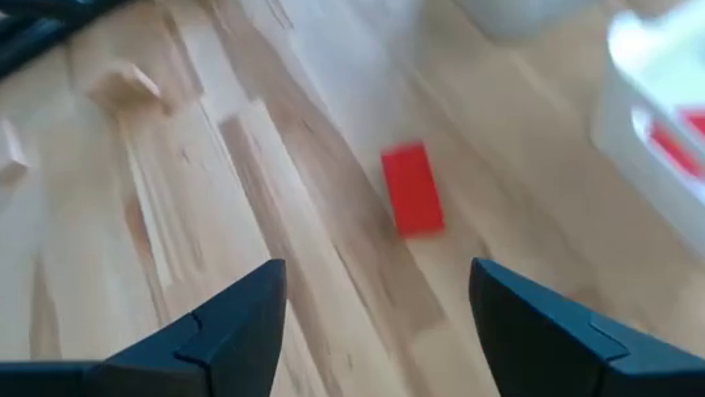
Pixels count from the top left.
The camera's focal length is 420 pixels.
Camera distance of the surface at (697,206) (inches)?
8.5

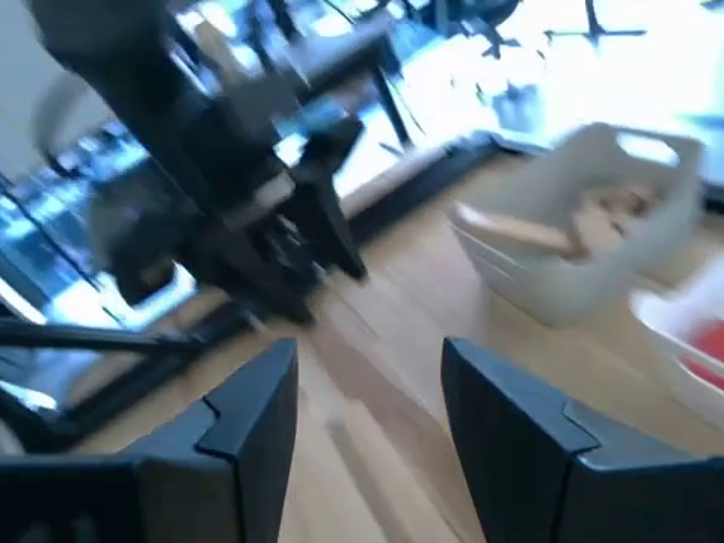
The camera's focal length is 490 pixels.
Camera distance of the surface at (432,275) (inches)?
22.9

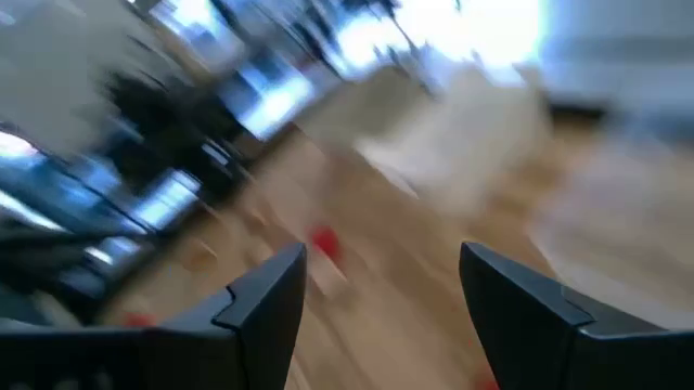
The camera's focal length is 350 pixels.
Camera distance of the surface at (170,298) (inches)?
24.0

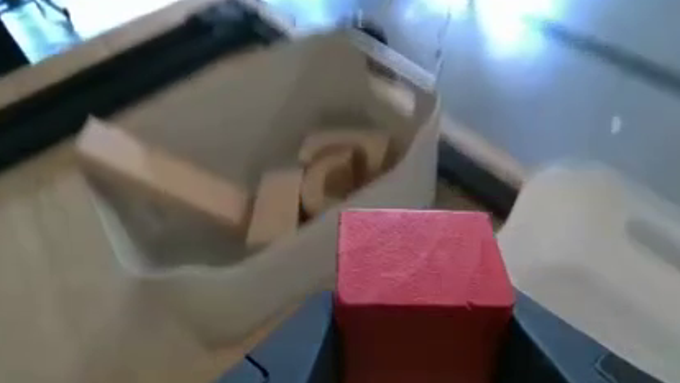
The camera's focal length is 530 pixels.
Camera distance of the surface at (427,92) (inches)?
12.7

